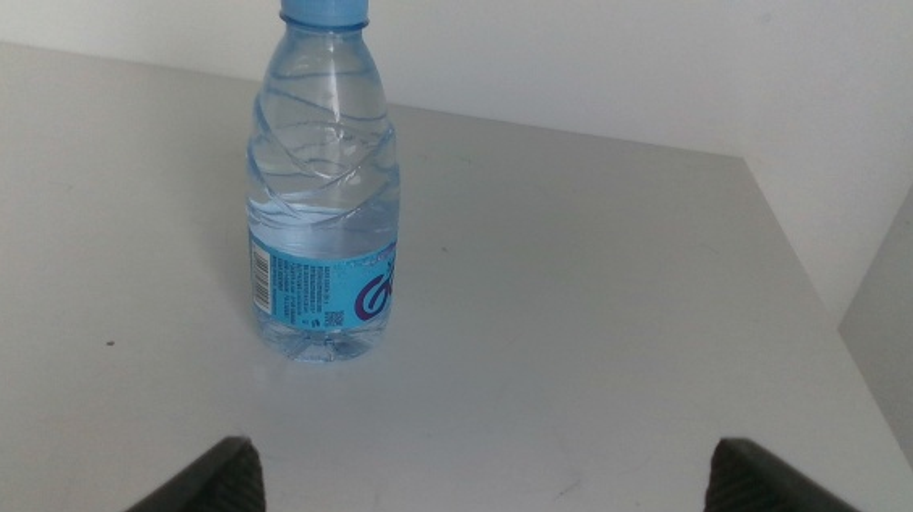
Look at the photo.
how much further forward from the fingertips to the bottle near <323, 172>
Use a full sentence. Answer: The fingertips would draw even with the bottle near <323, 172> after a forward move of 19.1 cm.
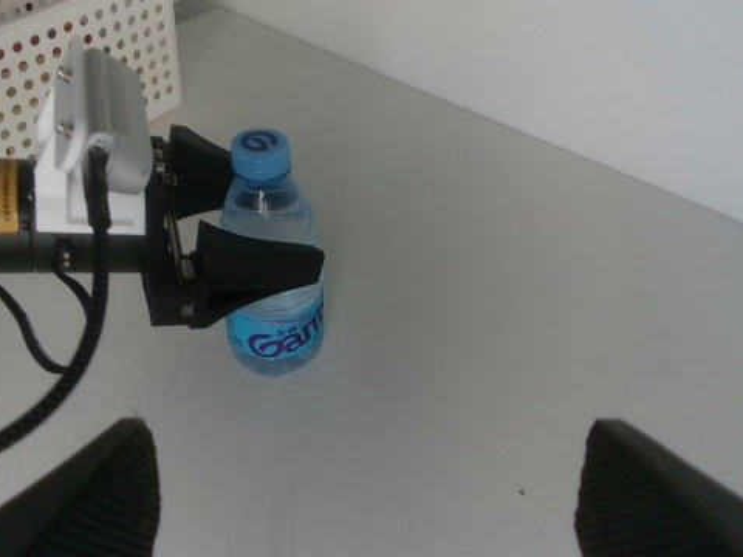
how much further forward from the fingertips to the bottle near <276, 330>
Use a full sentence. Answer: The fingertips would draw even with the bottle near <276, 330> after a forward move of 29.0 cm.
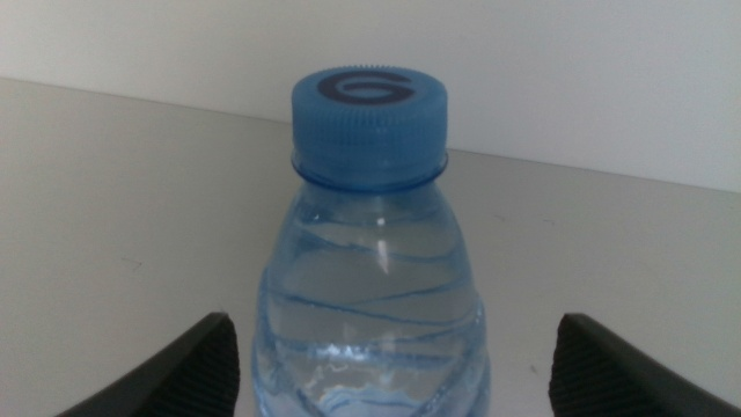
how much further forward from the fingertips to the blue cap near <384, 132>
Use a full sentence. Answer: The fingertips would draw even with the blue cap near <384, 132> after a forward move of 30.4 cm.
